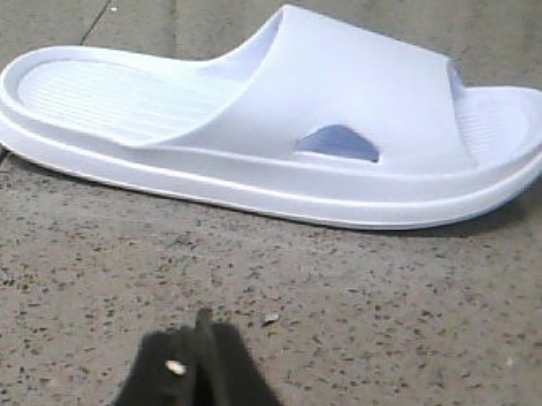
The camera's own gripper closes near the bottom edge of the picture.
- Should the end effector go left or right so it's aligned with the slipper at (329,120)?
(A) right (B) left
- A
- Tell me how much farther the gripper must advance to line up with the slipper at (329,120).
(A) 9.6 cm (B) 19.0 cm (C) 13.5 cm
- B
